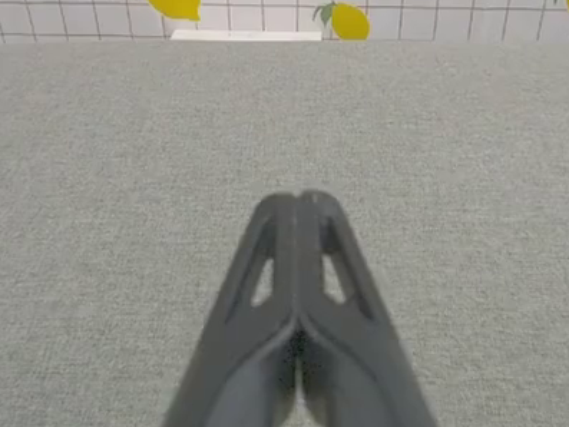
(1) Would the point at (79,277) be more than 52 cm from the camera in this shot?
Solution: no
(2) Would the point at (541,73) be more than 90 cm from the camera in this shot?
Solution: no
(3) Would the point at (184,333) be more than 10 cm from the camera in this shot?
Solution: yes
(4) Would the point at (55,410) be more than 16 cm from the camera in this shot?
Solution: yes
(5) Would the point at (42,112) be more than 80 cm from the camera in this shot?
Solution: no
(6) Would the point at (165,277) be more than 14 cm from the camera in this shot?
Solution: yes
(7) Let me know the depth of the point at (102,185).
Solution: 34.0 cm
